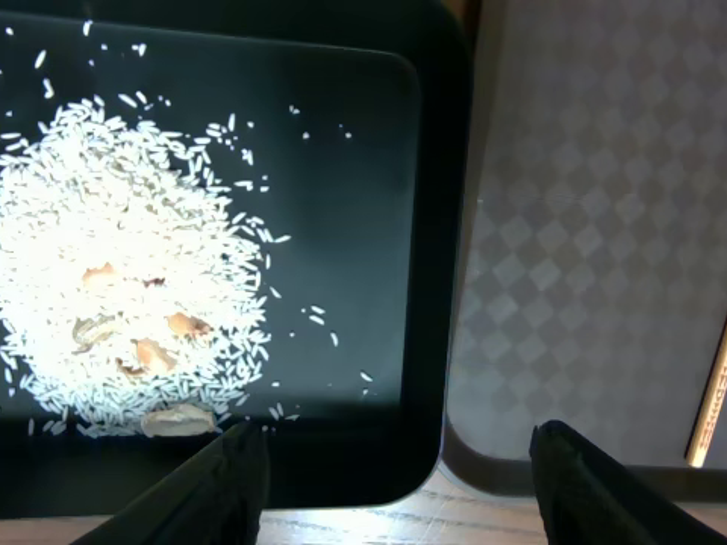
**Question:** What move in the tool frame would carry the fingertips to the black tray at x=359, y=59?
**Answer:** 14 millimetres to the left, 62 millimetres up, 143 millimetres forward

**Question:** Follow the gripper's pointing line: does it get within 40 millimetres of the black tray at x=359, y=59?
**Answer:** no

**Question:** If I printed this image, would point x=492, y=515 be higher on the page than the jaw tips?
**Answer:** no

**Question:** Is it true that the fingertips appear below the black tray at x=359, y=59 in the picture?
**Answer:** yes

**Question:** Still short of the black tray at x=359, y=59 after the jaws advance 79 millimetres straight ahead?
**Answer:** yes

